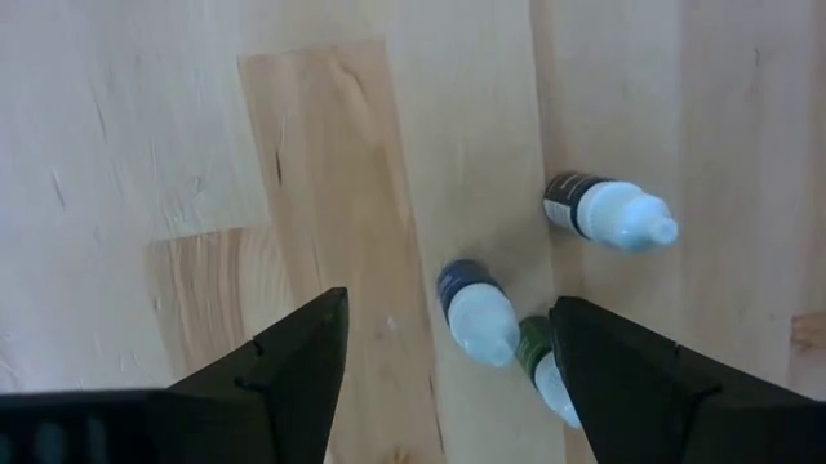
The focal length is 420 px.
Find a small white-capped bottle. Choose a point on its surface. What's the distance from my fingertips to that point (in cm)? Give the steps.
Where the fingertips would meet: pixel (455, 309), depth ≈ 11.0 cm
Small white-capped bottle: pixel (600, 206), depth ≈ 10.5 cm
Forward = object depth - fingertip depth = 10.5 - 11.0 = -0.5 cm
Right of the fingertips ≈ 3.6 cm
Down from the fingertips ≈ -2.6 cm
Total distance = √(forward² + right² + down²) = √((-0.5)² + 3.6² + (-2.6)²) = 4.5 cm
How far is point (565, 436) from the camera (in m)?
0.159
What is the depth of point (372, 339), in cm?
14.3
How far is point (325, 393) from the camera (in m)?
0.087
